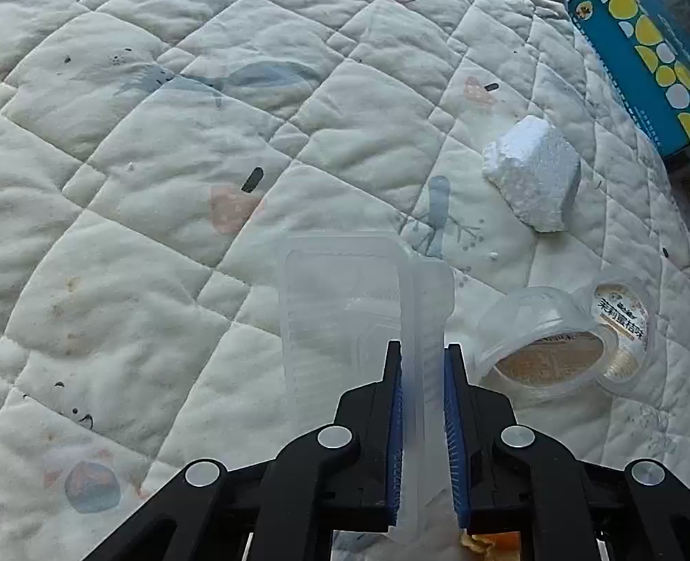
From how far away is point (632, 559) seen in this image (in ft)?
0.153

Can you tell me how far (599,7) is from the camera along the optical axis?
1.080 feet

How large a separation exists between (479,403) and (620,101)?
408 mm

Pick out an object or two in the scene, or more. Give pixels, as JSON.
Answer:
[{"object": "clear plastic tray", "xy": [350, 306]}]

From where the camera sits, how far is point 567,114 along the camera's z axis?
285 mm

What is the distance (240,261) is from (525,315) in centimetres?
11.9

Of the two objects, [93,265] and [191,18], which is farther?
[191,18]

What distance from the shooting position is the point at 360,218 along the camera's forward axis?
0.194 metres

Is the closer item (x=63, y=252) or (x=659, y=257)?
(x=63, y=252)

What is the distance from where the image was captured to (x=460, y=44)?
0.262 m

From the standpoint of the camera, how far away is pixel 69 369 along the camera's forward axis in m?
0.132

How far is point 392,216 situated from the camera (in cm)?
20.0

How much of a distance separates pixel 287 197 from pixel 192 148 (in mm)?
49

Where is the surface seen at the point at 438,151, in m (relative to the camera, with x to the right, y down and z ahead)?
(0.050, -0.071, 0.222)

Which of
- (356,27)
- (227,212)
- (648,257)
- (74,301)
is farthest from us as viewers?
(648,257)

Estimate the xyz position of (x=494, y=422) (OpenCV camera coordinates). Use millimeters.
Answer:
(31, 31, 84)

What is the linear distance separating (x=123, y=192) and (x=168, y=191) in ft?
0.065

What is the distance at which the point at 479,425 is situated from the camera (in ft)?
0.273
